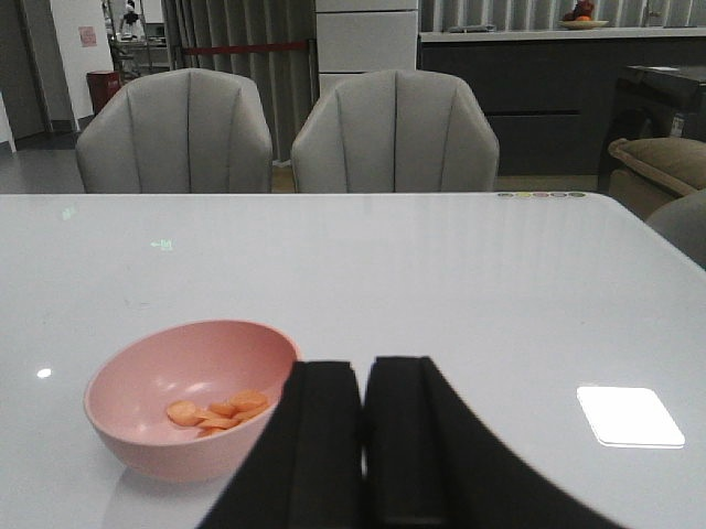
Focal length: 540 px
Prompt: Tell me the distance from the viewpoint to the spot at pixel (308, 413).
1) 9.2 centimetres
2) 4.7 centimetres
Response: 1

Prompt: Tell me the distance from the viewpoint to the spot at pixel (609, 235).
1) 70.3 centimetres
2) 25.8 centimetres
3) 116.1 centimetres
4) 42.6 centimetres
Response: 1

Prompt: Tell me the distance from the viewpoint to the spot at pixel (510, 237).
1) 70.9 centimetres
2) 136.4 centimetres
Response: 1

Prompt: Tell me the distance from the viewpoint to the spot at pixel (446, 108).
1) 210.6 centimetres
2) 122.9 centimetres
Response: 2

Prompt: Tell me the distance from the viewpoint to the spot at pixel (214, 170).
1) 33.6 centimetres
2) 133.5 centimetres
3) 67.0 centimetres
Response: 2

Prompt: Tell me the distance from the viewpoint to the spot at pixel (426, 153).
1) 125.6 centimetres
2) 223.4 centimetres
3) 70.5 centimetres
4) 39.6 centimetres
Response: 1

Prompt: need distance the spot at pixel (308, 413) to the spot at pixel (609, 235)
1) 14.1 centimetres
2) 24.1 centimetres
3) 41.1 centimetres
4) 70.1 centimetres
Response: 4

Prompt: The spot at pixel (308, 506) — depth?
1) 11.6 centimetres
2) 4.6 centimetres
3) 7.3 centimetres
Response: 3

